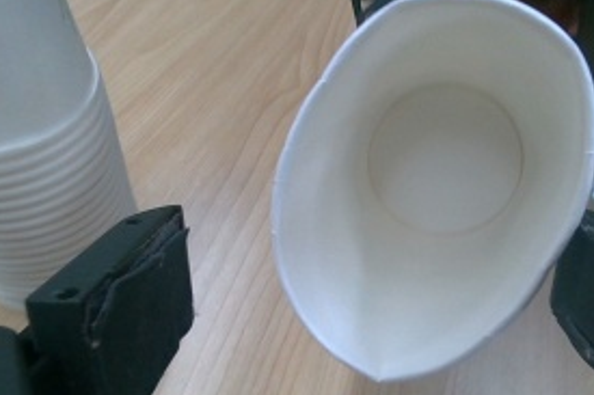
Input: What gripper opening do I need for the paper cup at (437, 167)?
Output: Approx. 6.2 centimeters
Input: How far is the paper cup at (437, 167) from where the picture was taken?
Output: Approx. 12.7 centimeters
